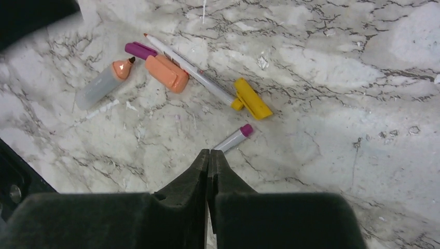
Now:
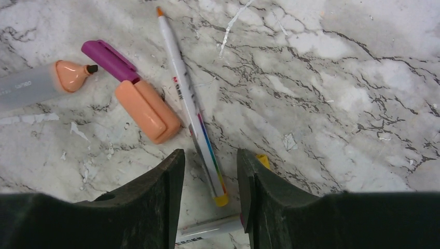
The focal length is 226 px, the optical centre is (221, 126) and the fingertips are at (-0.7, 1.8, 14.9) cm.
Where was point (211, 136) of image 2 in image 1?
[210, 78]
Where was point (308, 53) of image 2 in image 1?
out of view
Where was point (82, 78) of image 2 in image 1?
[128, 68]
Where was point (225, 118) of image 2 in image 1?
[215, 62]
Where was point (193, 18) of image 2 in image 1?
[183, 8]
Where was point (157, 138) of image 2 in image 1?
[173, 85]
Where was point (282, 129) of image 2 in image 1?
[254, 55]
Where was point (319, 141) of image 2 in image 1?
[283, 54]
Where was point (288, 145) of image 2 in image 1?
[262, 65]
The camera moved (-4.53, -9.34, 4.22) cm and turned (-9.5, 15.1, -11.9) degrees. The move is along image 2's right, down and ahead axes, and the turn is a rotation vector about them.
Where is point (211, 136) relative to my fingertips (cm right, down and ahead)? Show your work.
Same point in image 1: (210, 78)
Lens distortion: small
Corrected for the turn = (210, 78) rotated by (9.5, -15.1, 11.9) degrees = (162, 26)
Parallax in y = 26 - 136 = -110 px
Pixels from centre = 26 - 126 = -100 px
Depth = (focal length * move down - pixels from centre * move ahead) / parallax = (226 * (-9.34) - (-100) * 4.22) / (-110) = (-2110.84 - (-422)) / (-110) = -1688.84 / (-110) = 15.4 cm
Right of the camera = (x - centre x) * depth / focal length = (211 - 221) * 15.4 / 226 = -0.7 cm
Down from the camera = (y - centre y) * depth / focal length = (136 - 126) * 15.4 / 226 = 0.7 cm
Offset = (right, down, depth) - fingertips = (-0.7, 0.7, 15.4) - (-0.7, 1.8, 14.9) = (0.0, -1.1, 0.5) cm
Between the fingers? maybe
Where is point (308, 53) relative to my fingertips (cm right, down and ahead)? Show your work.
Same point in image 1: out of view, so can't triangulate
Depth ~ 13.5 cm
Right of the camera = (x - centre x) * depth / focal length = (308 - 221) * 13.5 / 226 = 5.2 cm
Down from the camera = (y - centre y) * depth / focal length = (53 - 126) * 13.5 / 226 = -4.4 cm
Offset = (right, down, depth) - fingertips = (5.2, -4.4, 13.5) - (-0.7, 1.8, 14.9) = (5.9, -6.2, -1.4) cm
Between the fingers? no
